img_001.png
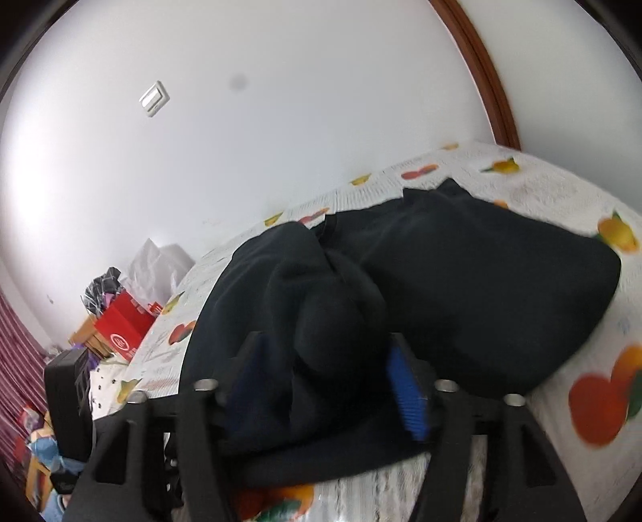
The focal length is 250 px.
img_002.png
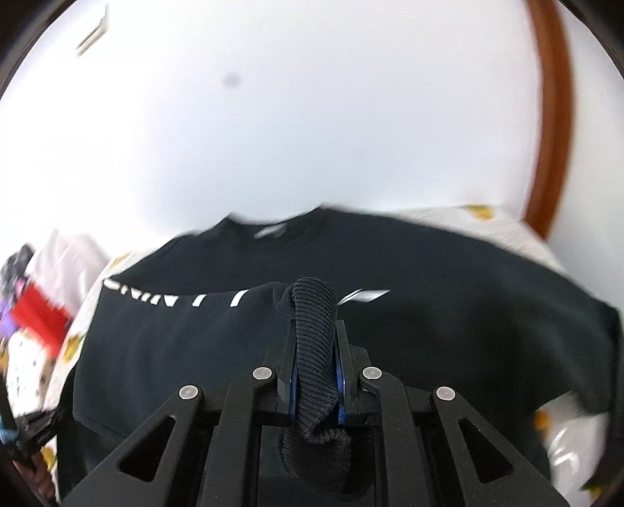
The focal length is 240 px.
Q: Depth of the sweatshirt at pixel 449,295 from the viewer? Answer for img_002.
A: The sweatshirt at pixel 449,295 is at a depth of 0.233 m.
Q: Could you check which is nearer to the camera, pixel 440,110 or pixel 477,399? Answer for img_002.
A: The nearer to the camera, of pixel 440,110 and pixel 477,399, is pixel 477,399.
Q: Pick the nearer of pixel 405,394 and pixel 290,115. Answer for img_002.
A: Pixel 405,394 and pixel 290,115 differ in depth, and the closer of them is pixel 405,394.
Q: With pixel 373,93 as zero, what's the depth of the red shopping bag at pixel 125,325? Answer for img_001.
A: Depth-wise, the red shopping bag at pixel 125,325 exceeds pixel 373,93 by 0.159 m.
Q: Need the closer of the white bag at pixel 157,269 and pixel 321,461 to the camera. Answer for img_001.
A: Measured from the camera, the closer of the white bag at pixel 157,269 and pixel 321,461 is pixel 321,461.
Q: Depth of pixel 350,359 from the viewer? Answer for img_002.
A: The scene depth at pixel 350,359 is 0.092 m.
